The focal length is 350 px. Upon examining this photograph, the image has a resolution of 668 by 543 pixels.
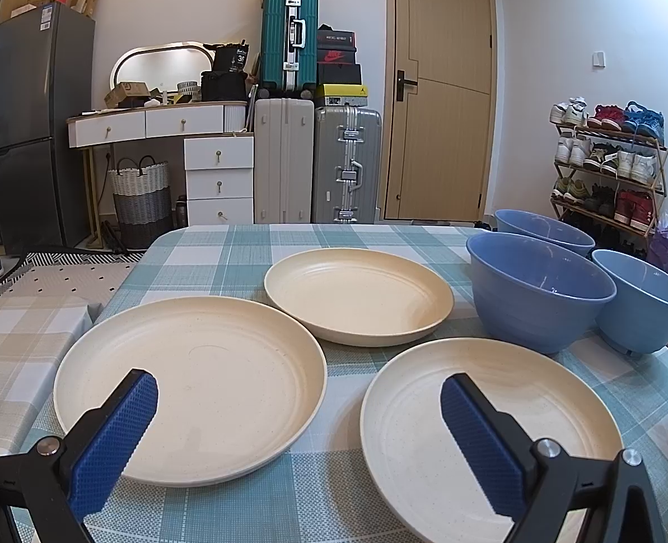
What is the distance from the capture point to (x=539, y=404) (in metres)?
0.265

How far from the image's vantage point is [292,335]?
1.066ft

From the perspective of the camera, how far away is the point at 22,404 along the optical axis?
0.291 meters

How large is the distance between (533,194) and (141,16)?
11.105 ft

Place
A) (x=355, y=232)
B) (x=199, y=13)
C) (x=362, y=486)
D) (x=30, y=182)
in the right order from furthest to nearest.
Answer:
(x=199, y=13), (x=30, y=182), (x=355, y=232), (x=362, y=486)

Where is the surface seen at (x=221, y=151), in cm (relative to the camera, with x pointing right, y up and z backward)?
(-64.6, 70.5, -184.8)

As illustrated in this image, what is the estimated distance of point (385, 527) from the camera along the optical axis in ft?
0.565

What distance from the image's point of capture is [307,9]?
1701mm

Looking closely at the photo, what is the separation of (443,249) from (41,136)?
7.479ft

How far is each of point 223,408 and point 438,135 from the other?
9.677 ft

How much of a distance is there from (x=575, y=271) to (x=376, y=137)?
5.995 ft

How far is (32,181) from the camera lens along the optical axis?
148.1cm

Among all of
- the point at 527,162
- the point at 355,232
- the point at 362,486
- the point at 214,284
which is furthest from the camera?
the point at 527,162

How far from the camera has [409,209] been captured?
2.950m

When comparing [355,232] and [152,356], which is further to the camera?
[355,232]

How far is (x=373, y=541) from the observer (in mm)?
162

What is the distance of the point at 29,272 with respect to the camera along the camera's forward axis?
1.477m

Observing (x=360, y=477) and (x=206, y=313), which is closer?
(x=360, y=477)

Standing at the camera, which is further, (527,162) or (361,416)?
(527,162)

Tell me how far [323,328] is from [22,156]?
2.314 meters

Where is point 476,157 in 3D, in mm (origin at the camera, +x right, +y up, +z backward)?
(1345, 1047, -2880)

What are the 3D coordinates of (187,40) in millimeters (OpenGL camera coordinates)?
(-1015, 1692, -1917)

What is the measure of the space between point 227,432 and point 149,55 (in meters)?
2.649
